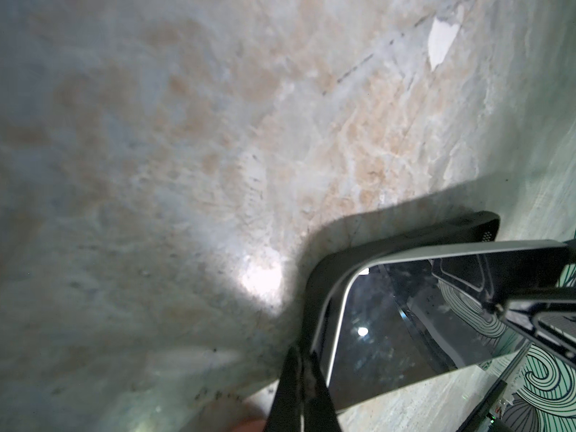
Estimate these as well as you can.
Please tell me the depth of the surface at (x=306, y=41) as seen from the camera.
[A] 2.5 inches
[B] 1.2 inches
A

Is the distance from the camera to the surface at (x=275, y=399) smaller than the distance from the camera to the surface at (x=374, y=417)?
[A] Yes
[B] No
A

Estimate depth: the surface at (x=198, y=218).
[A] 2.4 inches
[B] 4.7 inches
A

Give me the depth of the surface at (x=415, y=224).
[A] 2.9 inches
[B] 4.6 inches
B

